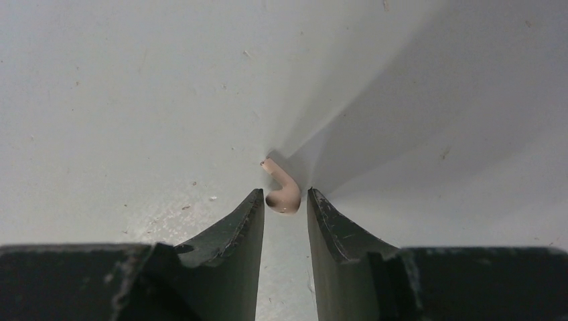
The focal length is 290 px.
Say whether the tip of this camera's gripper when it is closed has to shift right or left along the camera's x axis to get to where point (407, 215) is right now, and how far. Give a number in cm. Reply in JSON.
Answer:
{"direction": "right", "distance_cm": 6.1}

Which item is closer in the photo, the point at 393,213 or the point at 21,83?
the point at 393,213

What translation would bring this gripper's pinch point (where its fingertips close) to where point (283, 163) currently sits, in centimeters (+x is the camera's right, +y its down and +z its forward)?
(-0.1, -1.6, 0.0)

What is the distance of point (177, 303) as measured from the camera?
0.133ft

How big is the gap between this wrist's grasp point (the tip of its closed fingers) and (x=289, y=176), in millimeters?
10

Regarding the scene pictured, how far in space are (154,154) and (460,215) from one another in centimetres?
16.4

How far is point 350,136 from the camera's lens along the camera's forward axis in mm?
138

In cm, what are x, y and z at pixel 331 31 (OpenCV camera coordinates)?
(2.0, -5.8, 12.8)

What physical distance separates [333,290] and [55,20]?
0.194 metres

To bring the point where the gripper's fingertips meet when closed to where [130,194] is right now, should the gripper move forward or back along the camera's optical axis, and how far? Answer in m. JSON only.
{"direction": "forward", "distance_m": 0.027}

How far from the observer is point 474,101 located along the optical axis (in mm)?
123

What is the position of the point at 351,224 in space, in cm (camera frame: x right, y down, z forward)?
(2.2, 2.1, 9.7)

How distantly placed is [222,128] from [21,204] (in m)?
0.165

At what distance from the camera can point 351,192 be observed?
0.146 metres

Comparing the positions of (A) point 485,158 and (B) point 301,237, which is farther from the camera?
(B) point 301,237

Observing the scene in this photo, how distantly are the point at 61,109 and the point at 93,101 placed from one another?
0.024 meters

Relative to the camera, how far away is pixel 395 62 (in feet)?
0.412

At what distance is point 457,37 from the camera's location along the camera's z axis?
0.118 m

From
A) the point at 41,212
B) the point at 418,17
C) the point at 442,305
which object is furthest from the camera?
the point at 41,212

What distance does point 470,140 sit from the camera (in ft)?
0.419

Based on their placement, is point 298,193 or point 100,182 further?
point 100,182

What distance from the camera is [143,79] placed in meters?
0.153

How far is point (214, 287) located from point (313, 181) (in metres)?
0.101

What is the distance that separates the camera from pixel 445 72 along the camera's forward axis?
12.3cm

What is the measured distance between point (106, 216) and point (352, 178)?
0.158 meters

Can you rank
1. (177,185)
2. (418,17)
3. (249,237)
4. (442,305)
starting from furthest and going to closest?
(177,185)
(418,17)
(249,237)
(442,305)

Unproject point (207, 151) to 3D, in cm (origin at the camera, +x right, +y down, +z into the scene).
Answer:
(-4.3, -0.6, 15.7)
